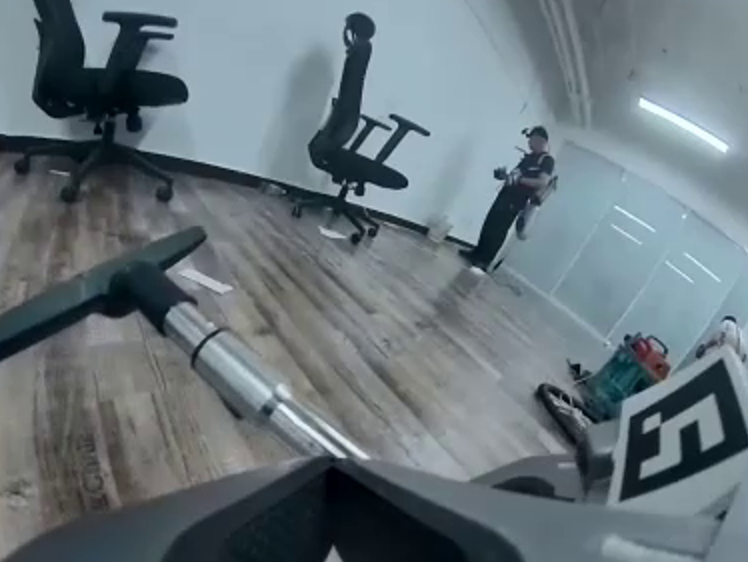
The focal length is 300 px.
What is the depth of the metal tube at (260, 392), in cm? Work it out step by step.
Real span ≈ 3.4 cm
Opposite edges: (240, 416), (277, 374)
Span in the image = √((277 − 240)² + (416 − 374)²) = 56 px
Depth = focal length × real span / span in the image = 300 × 3.4 / 56 = 18.2 cm
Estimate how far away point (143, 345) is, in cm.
52.5
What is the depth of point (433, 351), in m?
1.014
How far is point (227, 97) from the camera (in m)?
1.490
